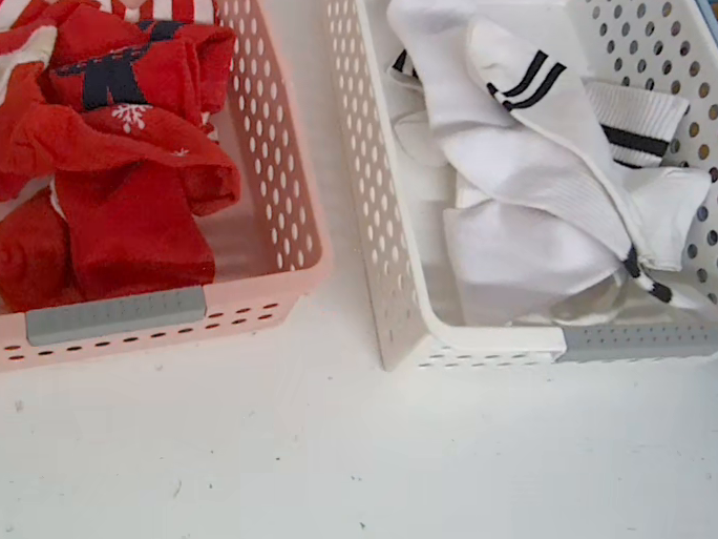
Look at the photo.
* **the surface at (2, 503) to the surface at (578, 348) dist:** 28 cm
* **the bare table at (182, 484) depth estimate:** 35 cm
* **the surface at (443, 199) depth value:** 47 cm
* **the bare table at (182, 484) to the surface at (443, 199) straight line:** 23 cm
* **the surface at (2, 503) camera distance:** 32 cm
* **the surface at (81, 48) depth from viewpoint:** 41 cm
